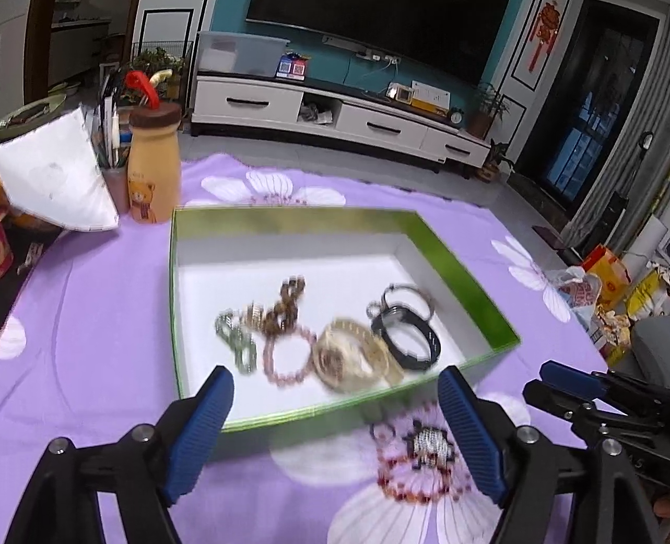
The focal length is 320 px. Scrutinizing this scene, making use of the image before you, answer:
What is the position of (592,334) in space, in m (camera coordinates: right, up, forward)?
(1.077, -0.248, 1.003)

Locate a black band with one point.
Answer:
[410,342]

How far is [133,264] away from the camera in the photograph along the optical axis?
0.945 feet

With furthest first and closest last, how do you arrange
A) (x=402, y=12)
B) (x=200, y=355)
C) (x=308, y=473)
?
1. (x=402, y=12)
2. (x=200, y=355)
3. (x=308, y=473)

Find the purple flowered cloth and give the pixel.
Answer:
(100, 287)

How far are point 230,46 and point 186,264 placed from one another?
159.9cm

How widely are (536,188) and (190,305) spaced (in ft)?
9.97

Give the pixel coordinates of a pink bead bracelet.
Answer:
(288, 358)

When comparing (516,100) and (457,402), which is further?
(516,100)

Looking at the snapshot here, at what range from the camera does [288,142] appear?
5.931 ft

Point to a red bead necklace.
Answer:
(418, 468)

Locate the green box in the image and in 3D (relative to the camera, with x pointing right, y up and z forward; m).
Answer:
[465,277], at (0.134, -0.005, 0.311)

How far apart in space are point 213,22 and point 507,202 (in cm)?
243.9

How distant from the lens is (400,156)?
2025mm

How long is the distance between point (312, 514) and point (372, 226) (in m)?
0.30

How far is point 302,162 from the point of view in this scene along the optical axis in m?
1.66

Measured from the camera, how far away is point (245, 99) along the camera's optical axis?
4.977ft

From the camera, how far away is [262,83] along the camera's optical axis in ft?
4.86

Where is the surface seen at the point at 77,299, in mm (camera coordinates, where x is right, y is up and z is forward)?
(-247, -23, 234)

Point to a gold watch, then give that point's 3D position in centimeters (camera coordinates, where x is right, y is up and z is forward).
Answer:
(350, 355), at (1.2, -6.2, 23.4)

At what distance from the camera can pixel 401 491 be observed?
0.20 m

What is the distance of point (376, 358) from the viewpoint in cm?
27.2

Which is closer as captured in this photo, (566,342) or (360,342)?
(360,342)
